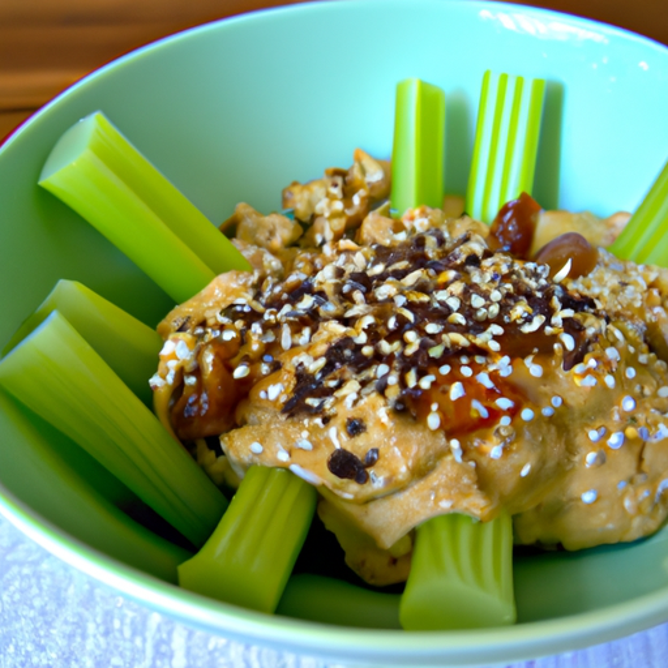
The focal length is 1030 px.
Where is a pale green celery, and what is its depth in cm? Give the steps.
Position in the image: (136, 208)
Edges: (60, 140), (214, 275)
Size in pixels = sqrt((214 - 60)^2 + (275 - 140)^2) = 205 px
True size ≈ 5.0 cm
Distance from the camera = focal length * true size / size in pixels = 1030 * 5.0 / 205 = 25.1 cm
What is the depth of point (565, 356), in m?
0.22
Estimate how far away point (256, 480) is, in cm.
21.8
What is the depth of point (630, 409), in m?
0.22
